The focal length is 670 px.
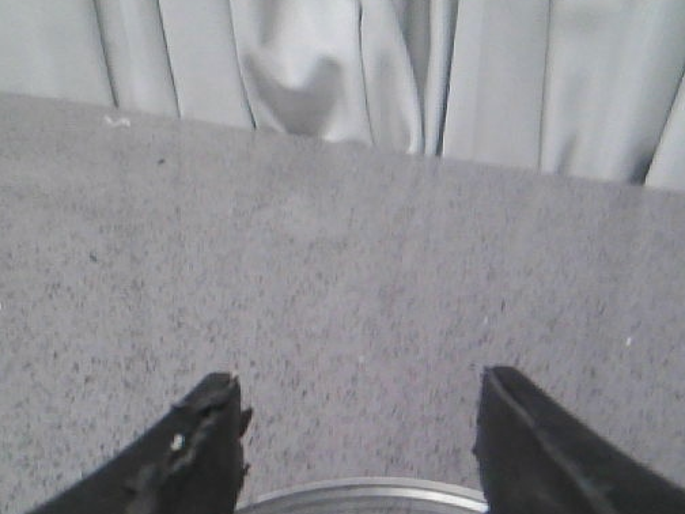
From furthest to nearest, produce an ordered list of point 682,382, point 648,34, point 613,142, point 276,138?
point 276,138 > point 613,142 > point 648,34 > point 682,382

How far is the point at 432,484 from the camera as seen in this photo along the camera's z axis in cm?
26.8

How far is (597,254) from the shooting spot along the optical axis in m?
0.426

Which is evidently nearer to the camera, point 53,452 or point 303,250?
point 53,452

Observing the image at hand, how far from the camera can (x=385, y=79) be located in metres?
0.532

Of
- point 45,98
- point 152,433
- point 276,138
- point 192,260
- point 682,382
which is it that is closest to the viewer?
point 152,433

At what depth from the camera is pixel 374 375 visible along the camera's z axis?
324mm

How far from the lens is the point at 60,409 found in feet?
0.992

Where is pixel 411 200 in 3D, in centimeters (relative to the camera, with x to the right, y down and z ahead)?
(5.0, -4.1, 48.3)

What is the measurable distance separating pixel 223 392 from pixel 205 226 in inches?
13.89

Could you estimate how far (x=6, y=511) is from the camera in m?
0.258

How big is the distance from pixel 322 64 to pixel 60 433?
0.349m

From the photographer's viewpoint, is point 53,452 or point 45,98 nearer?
point 53,452

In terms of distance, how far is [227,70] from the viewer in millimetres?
560

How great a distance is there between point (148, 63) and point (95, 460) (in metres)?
0.399

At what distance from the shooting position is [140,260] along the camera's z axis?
1.338ft

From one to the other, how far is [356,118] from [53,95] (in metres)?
0.292

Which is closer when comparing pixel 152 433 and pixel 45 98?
pixel 152 433

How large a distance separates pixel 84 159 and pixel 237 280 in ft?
0.696

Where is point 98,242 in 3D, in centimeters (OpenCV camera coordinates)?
(-15.2, -0.9, 42.5)

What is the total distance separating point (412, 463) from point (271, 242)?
194mm

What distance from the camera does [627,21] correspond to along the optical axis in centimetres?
46.6

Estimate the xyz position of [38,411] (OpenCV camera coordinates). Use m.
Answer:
(-0.134, 0.068, 0.301)
